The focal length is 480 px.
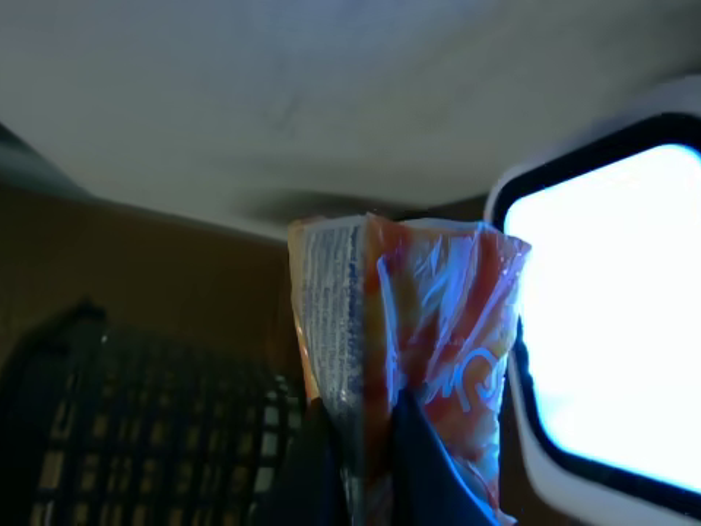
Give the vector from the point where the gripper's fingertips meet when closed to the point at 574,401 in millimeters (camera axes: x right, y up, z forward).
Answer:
(55, 0, 21)

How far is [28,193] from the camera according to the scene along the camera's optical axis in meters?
0.797

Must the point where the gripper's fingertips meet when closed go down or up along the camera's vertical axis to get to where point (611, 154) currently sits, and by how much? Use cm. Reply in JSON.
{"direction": "up", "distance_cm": 6.0}

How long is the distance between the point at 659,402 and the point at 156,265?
33.40 inches

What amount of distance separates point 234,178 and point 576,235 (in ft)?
1.197

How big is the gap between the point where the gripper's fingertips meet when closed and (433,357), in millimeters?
23

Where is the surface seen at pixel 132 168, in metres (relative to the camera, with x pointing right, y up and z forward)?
(-0.228, 0.098, 0.494)

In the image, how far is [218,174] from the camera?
17.09 inches

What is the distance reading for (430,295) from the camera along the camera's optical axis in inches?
3.84

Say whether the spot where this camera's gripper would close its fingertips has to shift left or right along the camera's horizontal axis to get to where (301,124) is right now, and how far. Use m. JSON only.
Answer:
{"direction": "left", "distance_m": 0.026}

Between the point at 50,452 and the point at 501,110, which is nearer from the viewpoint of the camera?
the point at 501,110

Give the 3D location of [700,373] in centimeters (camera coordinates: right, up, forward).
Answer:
(6.5, -2.0, 8.7)

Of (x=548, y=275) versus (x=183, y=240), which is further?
(x=183, y=240)

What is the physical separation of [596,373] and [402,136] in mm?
157

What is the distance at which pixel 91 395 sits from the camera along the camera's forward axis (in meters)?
0.377

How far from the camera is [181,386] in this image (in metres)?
0.419

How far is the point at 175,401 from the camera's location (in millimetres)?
408

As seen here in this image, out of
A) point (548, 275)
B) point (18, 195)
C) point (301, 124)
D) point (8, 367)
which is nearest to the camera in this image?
point (548, 275)

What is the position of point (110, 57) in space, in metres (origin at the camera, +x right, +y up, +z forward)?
(-0.111, 0.095, 0.218)

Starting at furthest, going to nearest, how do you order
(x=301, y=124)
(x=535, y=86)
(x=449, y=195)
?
1. (x=449, y=195)
2. (x=301, y=124)
3. (x=535, y=86)

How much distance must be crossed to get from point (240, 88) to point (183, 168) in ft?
0.793

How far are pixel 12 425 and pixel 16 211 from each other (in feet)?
1.923

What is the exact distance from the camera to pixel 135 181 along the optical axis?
58.0 cm

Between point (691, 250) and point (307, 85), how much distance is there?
158 millimetres

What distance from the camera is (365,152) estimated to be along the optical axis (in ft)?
0.902

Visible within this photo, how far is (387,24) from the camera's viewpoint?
14.4 cm

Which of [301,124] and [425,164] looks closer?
[301,124]
